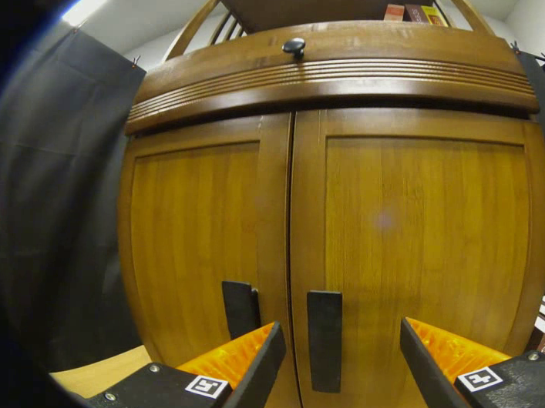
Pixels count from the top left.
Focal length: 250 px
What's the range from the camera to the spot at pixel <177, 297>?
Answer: 0.307 m
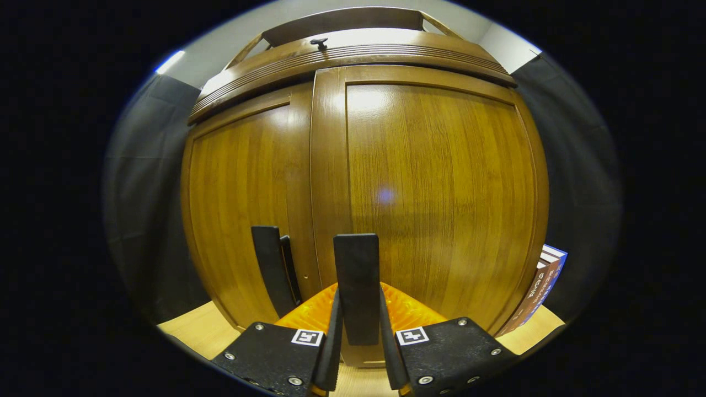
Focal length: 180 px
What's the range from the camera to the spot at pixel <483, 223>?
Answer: 0.145 m
